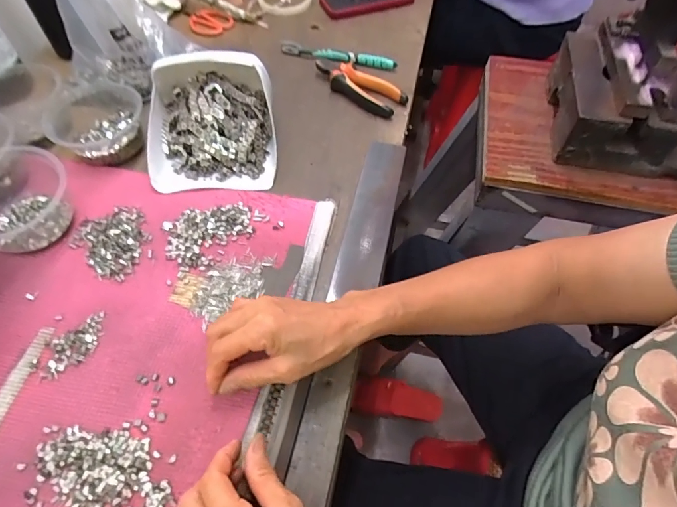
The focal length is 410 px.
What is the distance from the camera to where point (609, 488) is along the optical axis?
276 millimetres

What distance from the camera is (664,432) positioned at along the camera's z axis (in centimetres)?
25.1

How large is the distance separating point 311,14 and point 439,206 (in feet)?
1.761

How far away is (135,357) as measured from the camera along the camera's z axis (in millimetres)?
381

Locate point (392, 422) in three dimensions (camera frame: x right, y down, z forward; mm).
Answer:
(133, 415, 1015)

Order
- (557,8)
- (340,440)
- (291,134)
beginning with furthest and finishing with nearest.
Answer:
(557,8)
(291,134)
(340,440)

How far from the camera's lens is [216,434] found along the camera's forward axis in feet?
1.136

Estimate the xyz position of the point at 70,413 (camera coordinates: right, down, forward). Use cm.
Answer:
(-22.9, 13.7, 35.3)

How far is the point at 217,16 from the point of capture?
716 mm

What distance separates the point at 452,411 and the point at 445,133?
832 mm

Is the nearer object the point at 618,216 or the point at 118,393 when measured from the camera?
the point at 118,393

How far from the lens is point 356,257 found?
1.469 feet

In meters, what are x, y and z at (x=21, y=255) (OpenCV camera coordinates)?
(-0.335, 0.002, 0.436)

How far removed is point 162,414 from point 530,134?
604 mm

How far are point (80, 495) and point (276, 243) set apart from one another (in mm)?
271

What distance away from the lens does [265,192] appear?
496 millimetres

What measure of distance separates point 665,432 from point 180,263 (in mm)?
422

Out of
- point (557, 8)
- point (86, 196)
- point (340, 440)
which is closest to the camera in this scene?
point (340, 440)

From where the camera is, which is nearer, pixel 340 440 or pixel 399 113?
pixel 340 440

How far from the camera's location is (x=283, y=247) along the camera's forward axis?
449 millimetres

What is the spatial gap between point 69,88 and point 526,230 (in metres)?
0.710

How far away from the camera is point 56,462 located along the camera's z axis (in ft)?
1.089

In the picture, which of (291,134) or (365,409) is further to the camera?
(365,409)
